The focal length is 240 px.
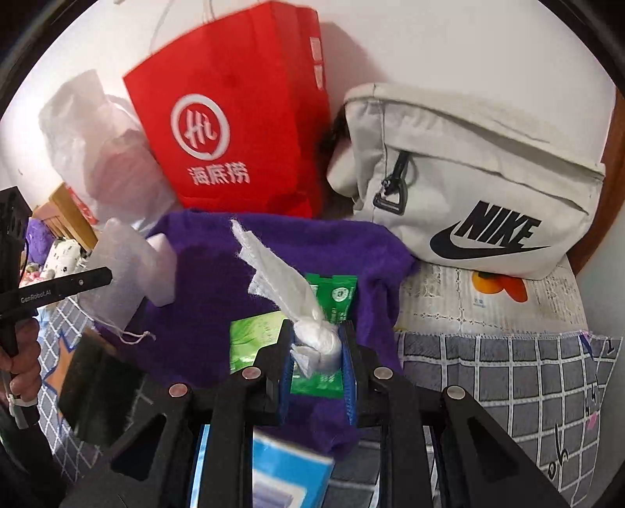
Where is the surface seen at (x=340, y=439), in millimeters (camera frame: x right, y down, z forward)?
(15, 107, 120)

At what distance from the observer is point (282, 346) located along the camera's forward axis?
93mm

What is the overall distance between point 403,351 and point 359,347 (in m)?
0.123

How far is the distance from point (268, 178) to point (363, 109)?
0.126m

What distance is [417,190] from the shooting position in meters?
0.201

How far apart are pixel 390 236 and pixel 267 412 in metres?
0.203

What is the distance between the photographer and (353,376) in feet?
0.251

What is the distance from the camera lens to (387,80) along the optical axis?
0.739 ft

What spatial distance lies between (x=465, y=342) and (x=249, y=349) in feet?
0.640

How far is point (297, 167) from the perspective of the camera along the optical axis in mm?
235

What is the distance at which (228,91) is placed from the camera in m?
0.175

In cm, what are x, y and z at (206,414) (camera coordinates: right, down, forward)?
(-3.5, 4.7, 6.0)

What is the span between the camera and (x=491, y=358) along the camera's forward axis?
0.175 m

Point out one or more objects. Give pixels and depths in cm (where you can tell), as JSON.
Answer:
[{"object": "Nike bag", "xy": [469, 188], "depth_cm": 17.3}, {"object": "red bag", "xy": [234, 129], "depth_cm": 20.8}, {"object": "blue box", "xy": [289, 473]}]

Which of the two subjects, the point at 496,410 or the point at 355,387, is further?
the point at 496,410

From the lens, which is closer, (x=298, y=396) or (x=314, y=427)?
(x=314, y=427)

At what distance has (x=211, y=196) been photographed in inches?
11.65

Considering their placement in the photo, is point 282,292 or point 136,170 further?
point 136,170
